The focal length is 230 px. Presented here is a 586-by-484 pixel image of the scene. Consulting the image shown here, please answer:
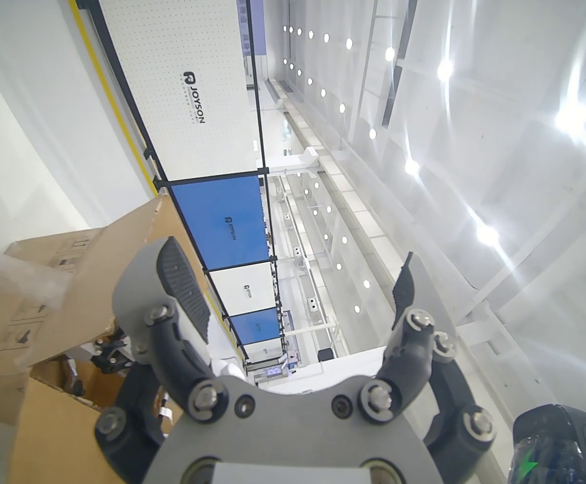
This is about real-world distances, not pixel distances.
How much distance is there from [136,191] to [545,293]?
6111 millimetres

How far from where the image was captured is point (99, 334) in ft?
0.635

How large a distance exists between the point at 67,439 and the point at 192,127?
235.8cm

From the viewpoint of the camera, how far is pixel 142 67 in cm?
173.8

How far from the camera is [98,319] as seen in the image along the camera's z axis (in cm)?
20.8

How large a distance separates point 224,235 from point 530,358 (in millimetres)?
6047

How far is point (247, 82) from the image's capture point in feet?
6.703

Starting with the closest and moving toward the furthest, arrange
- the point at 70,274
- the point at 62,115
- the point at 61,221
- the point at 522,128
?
the point at 70,274
the point at 61,221
the point at 62,115
the point at 522,128

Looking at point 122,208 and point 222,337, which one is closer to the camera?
point 122,208

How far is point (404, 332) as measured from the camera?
8.0 cm

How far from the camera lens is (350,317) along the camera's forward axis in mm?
7375

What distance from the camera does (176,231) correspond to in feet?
1.588

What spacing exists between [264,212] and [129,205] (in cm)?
150.0

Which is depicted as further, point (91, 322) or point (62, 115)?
point (62, 115)

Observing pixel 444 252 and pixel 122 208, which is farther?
pixel 444 252

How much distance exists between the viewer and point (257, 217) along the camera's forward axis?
9.602 ft

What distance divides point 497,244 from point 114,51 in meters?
6.160

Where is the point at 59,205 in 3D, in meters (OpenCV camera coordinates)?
(-0.494, -0.078, 0.467)

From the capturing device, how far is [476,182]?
14.594 ft

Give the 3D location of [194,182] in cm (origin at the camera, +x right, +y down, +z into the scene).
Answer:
(-104.9, -63.6, 245.0)

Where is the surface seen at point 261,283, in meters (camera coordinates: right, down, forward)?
(-0.524, 0.686, 3.862)

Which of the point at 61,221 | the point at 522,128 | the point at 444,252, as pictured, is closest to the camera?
the point at 61,221

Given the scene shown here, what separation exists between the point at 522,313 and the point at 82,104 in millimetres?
6722
